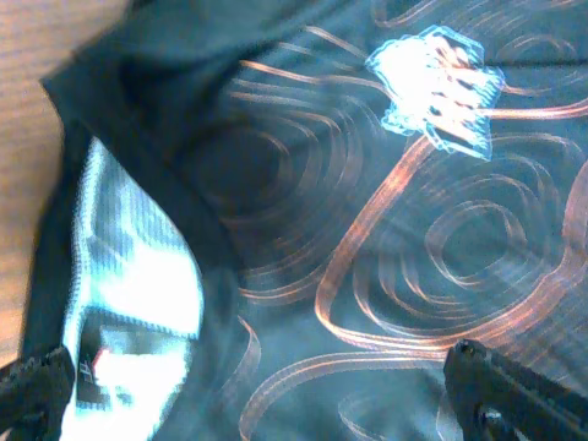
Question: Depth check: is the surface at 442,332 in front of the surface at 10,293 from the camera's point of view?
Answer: no

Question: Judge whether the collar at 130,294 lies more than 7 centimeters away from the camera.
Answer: yes

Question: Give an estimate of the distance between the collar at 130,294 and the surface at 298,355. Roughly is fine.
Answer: 7 centimeters

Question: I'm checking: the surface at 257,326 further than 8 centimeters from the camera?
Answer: yes

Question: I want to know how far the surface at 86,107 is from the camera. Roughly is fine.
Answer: 16 centimeters

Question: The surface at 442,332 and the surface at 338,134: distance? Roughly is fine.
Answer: 10 centimeters

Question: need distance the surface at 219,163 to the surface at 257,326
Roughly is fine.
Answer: 7 centimeters

